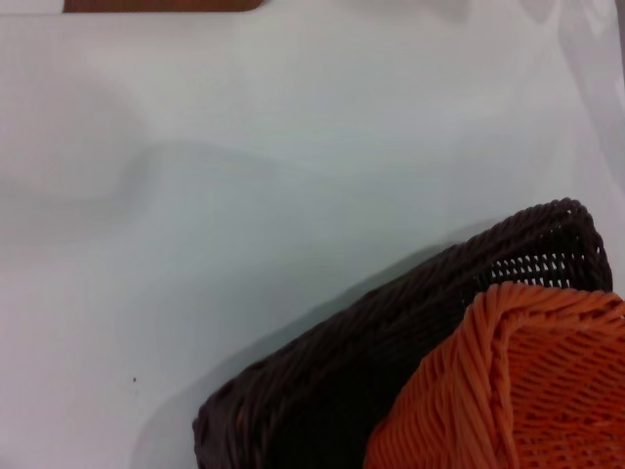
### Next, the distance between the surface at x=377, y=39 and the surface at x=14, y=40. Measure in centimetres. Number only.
22

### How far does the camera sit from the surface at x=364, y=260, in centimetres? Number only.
39

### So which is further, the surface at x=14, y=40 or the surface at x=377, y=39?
surface at x=377, y=39

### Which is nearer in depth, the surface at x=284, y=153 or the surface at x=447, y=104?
surface at x=284, y=153

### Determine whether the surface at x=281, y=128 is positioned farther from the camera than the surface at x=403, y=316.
Yes

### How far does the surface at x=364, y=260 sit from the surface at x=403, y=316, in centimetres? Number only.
11

